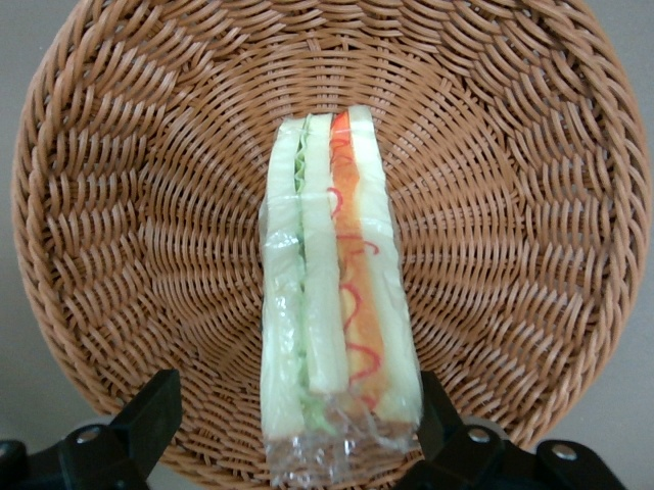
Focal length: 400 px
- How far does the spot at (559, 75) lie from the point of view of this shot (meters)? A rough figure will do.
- Somewhere near 0.17 m.
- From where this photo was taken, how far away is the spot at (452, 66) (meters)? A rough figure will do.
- 0.20 m.
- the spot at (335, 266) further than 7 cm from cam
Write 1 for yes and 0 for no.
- 1
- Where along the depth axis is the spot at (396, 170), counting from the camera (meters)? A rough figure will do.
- It's 0.22 m away.
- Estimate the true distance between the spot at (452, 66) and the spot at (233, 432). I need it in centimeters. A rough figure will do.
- Around 24 cm.
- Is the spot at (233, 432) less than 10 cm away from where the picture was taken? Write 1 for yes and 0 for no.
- 0
